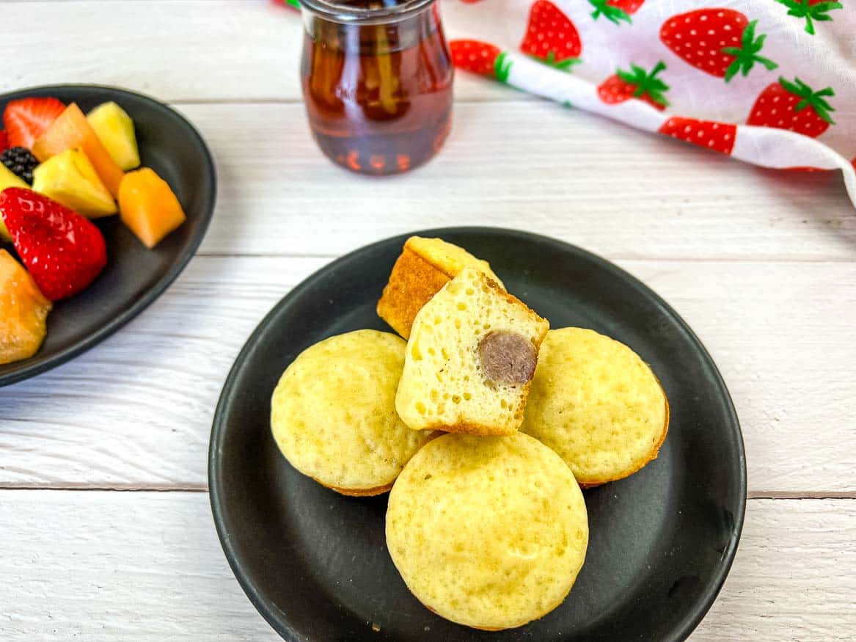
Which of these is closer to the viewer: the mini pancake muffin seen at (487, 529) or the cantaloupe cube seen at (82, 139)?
The mini pancake muffin
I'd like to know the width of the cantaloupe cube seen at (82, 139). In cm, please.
Roughly 2.3 cm
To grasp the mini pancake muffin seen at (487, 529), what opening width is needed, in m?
Roughly 0.055 m
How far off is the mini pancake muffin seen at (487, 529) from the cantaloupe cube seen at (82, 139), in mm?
Roughly 223 mm
